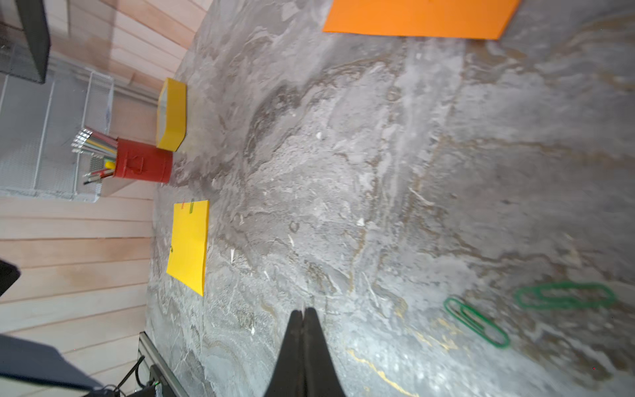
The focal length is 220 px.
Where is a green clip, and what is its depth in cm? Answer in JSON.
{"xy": [466, 315], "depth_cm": 11.9}
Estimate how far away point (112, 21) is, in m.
0.508
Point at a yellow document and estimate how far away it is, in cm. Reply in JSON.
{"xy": [188, 250], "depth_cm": 45.1}
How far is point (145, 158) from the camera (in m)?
0.566
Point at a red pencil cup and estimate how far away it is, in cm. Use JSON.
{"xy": [144, 163], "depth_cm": 56.5}
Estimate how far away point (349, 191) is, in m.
0.182
